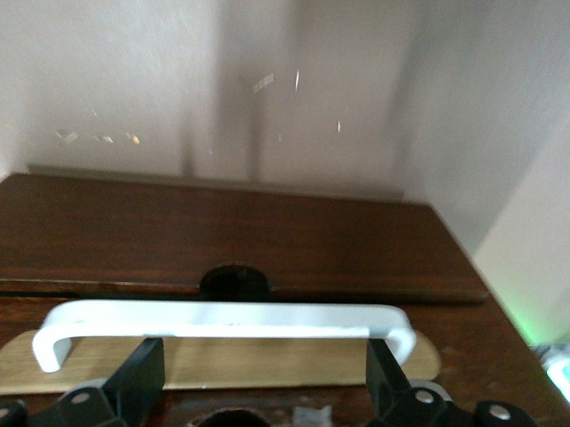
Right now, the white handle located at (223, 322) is 34 millimetres from the gripper tips.
